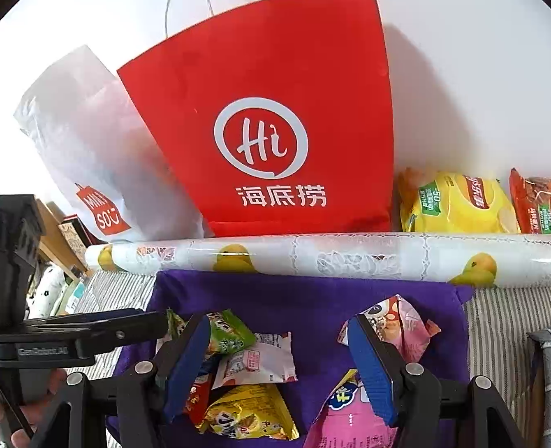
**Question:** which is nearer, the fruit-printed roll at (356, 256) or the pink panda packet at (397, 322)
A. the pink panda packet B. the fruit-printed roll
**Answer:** A

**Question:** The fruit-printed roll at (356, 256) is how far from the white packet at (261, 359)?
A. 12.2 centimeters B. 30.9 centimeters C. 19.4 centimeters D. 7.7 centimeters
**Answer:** A

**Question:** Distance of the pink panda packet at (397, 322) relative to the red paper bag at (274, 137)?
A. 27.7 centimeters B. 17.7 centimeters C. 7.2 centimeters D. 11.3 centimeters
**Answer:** B

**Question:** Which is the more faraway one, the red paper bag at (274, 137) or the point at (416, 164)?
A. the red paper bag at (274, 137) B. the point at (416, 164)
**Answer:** B

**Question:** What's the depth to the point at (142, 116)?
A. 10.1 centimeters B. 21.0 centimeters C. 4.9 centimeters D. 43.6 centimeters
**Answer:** B

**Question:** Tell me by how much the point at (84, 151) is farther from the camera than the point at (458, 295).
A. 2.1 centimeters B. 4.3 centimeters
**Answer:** B

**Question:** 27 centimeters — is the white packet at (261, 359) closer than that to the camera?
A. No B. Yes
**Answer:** B

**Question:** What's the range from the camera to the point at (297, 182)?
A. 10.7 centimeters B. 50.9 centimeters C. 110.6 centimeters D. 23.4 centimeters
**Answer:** D

